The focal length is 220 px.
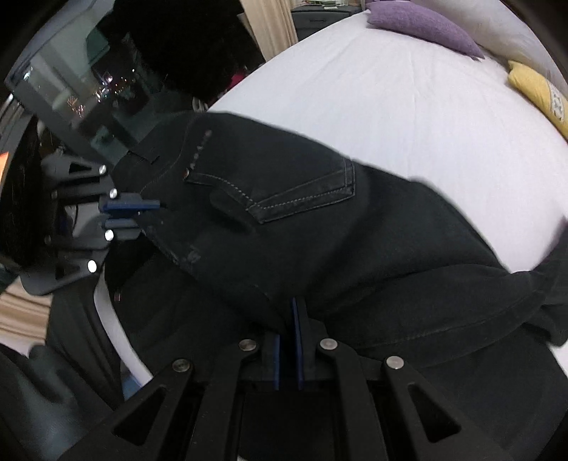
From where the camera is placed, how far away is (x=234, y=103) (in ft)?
1.125

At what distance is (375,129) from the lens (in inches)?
9.92

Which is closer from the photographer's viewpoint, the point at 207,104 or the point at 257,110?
the point at 257,110

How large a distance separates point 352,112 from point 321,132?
0.068m

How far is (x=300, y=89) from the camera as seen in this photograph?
0.323 metres

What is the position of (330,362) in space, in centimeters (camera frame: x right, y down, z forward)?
(1.9, 4.7, 7.9)

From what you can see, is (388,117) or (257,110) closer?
(388,117)

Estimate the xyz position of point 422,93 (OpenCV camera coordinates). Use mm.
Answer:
(254, -280, 272)

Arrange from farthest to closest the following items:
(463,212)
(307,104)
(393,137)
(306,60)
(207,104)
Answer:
(207,104), (306,60), (307,104), (393,137), (463,212)

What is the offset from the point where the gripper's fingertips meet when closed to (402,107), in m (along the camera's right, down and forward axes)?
(0.185, -0.254, 0.133)

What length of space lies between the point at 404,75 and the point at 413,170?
0.291 meters

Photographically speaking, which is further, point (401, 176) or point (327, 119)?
point (327, 119)

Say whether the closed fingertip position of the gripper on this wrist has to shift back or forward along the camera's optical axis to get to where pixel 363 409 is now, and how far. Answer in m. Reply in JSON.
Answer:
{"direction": "back", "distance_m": 0.081}

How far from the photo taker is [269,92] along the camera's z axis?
1.102ft

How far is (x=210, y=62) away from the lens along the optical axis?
710 millimetres

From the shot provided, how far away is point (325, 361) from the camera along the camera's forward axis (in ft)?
0.264

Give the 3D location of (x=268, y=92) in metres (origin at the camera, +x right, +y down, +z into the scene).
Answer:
(-0.031, -0.284, 0.338)

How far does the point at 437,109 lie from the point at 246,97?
13.69 inches

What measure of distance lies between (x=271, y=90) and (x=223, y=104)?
0.096 m

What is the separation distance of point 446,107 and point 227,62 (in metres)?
1.047

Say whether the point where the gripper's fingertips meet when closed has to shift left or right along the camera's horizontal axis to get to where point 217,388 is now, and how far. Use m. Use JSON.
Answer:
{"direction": "left", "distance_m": 0.024}

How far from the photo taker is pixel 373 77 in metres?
0.307

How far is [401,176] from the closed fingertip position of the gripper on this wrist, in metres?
0.196

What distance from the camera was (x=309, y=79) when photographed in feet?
1.090

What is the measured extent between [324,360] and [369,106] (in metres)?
0.344

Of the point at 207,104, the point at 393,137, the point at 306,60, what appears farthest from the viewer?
the point at 207,104

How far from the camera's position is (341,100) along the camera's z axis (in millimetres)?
290
